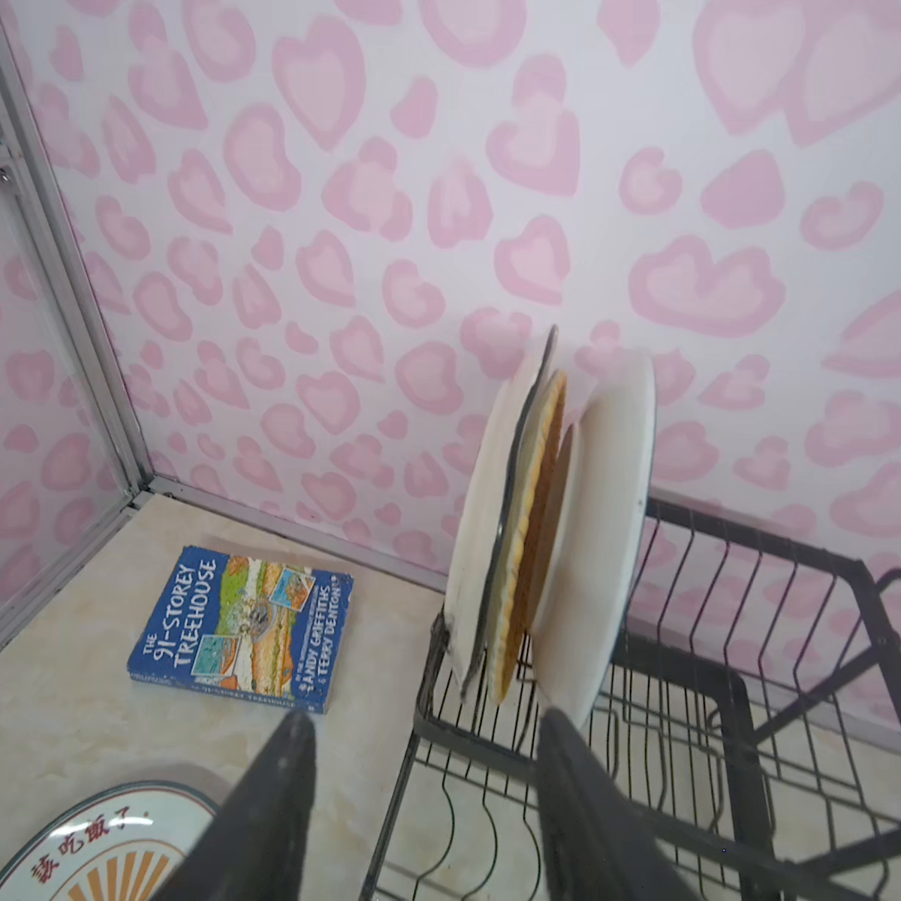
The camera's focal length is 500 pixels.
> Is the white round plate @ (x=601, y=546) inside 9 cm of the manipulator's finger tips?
No.
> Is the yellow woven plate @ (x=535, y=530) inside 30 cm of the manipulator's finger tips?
Yes.
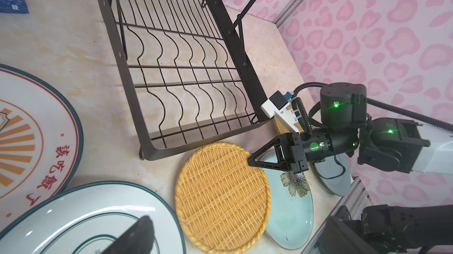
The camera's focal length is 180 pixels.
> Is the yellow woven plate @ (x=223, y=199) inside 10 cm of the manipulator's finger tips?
No.
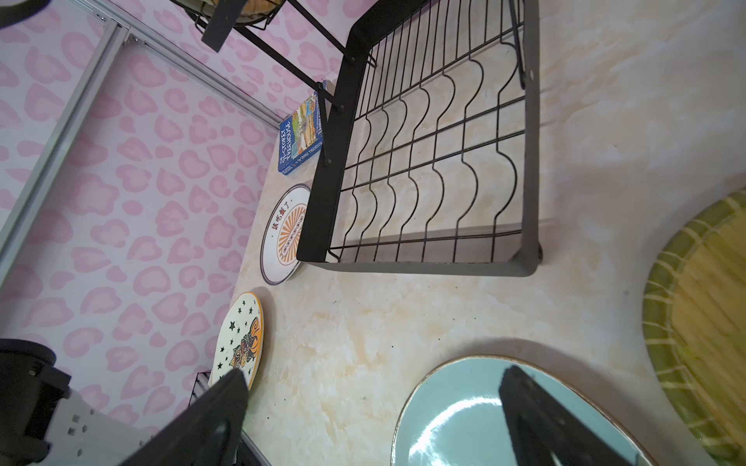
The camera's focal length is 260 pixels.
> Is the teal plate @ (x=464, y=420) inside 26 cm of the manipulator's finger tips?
Yes.
